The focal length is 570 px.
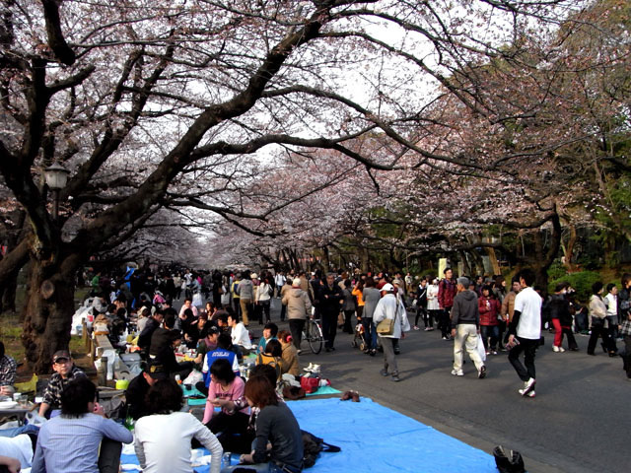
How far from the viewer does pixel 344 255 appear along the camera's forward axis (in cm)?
4897

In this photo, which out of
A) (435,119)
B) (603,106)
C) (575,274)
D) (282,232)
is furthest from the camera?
(575,274)

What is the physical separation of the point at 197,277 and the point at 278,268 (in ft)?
33.6

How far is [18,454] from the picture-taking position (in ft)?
15.4

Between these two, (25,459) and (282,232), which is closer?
(25,459)

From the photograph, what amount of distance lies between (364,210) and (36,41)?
21.3 metres

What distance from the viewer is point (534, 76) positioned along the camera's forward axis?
846 cm

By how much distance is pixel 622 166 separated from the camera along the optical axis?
20.8 metres

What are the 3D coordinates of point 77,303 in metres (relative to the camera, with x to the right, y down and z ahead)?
(-11.86, 3.31, 28.33)

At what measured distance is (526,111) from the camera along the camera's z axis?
8656 millimetres

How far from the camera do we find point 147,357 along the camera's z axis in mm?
9609

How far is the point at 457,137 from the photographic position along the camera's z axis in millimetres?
13938

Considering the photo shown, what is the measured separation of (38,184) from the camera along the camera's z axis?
13.5 m

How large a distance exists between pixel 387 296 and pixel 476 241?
18383 millimetres

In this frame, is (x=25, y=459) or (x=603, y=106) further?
(x=603, y=106)

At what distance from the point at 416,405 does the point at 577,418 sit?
216 cm

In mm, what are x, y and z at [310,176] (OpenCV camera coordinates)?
(-248, -2731, 26047)

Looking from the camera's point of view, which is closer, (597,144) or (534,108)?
(534,108)

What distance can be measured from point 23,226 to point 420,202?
16949mm

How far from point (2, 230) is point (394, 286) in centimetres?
1249

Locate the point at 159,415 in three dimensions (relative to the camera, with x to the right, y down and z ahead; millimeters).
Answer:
(-1158, 1326, 4215)

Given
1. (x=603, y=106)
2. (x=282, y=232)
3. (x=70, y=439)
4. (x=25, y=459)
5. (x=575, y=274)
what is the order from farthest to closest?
(x=575, y=274) → (x=282, y=232) → (x=603, y=106) → (x=25, y=459) → (x=70, y=439)

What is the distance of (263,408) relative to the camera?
16.4 feet
